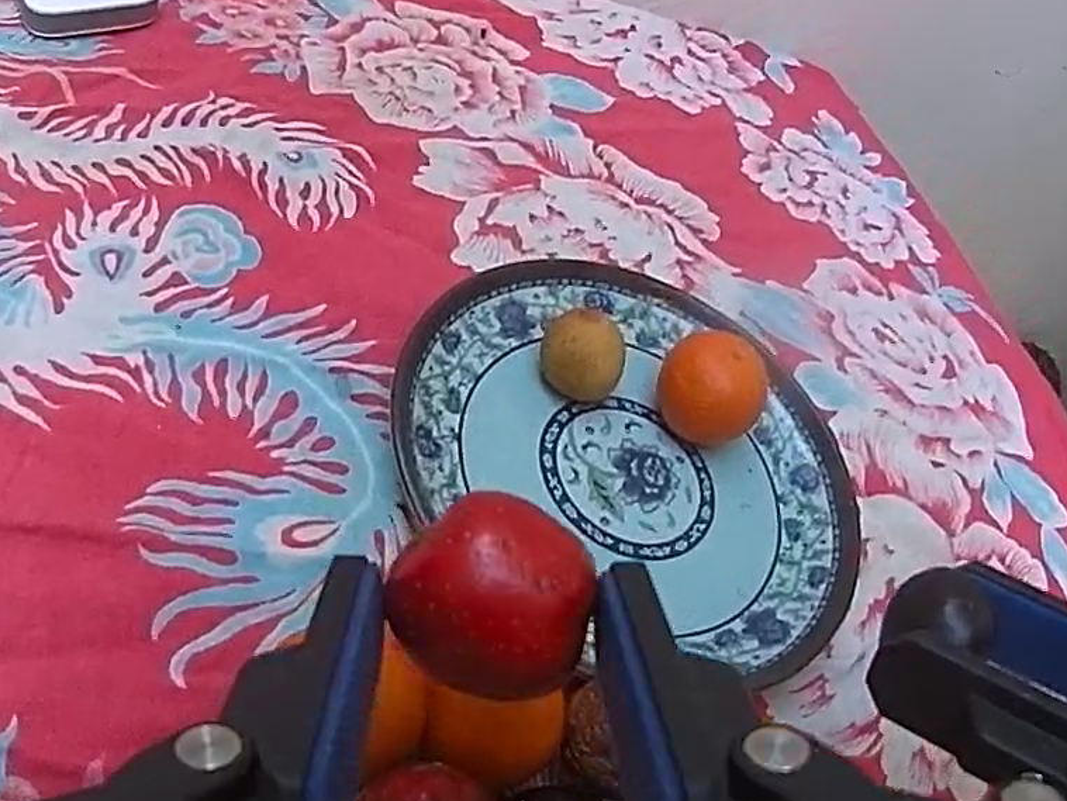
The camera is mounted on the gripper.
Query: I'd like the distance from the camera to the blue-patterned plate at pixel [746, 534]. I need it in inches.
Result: ~9.7 inches
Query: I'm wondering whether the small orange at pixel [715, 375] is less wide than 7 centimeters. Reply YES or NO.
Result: YES
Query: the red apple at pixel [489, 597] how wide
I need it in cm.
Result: ~2.8 centimeters
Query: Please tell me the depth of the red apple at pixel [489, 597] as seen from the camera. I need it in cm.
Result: ~11.2 centimeters
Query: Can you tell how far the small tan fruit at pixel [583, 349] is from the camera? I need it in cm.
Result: ~24.6 centimeters
